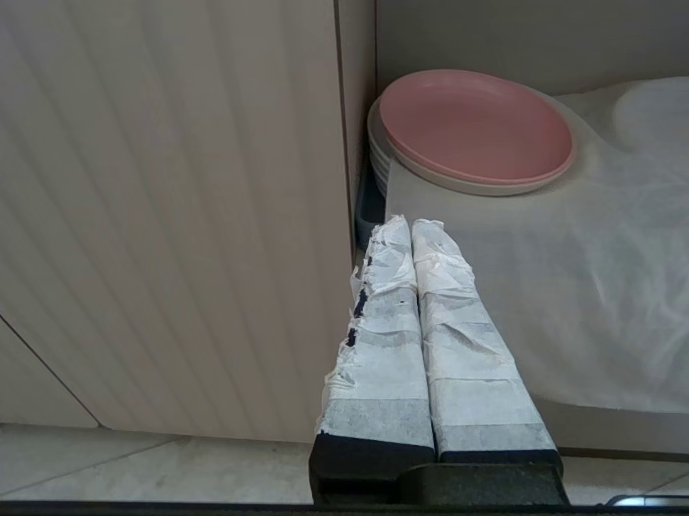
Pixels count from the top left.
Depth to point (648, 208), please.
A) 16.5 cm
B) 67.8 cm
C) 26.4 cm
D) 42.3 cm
D) 42.3 cm
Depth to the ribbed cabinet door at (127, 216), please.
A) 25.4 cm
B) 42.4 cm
B) 42.4 cm
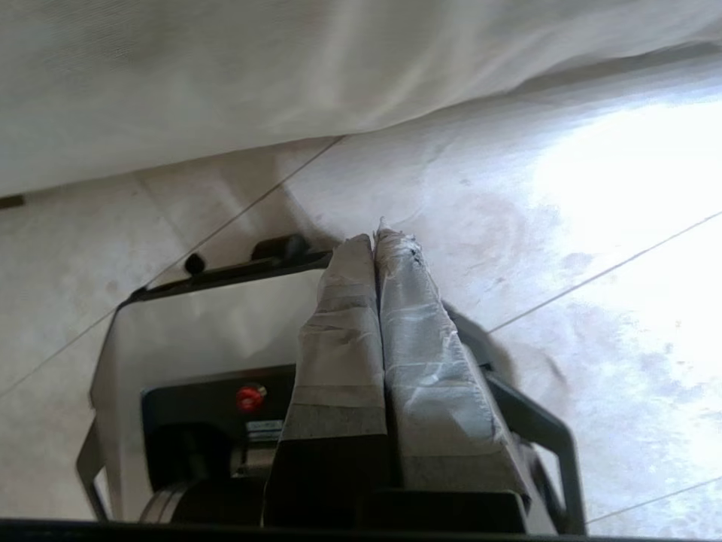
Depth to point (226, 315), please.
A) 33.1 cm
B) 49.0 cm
B) 49.0 cm
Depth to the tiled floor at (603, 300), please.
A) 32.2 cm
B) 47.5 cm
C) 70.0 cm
C) 70.0 cm
